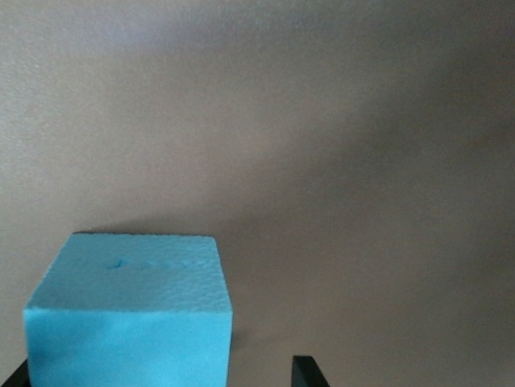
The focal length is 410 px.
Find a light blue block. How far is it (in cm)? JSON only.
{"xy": [129, 312], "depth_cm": 11.1}
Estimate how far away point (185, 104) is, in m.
0.151
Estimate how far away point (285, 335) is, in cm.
18.9
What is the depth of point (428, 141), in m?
0.162
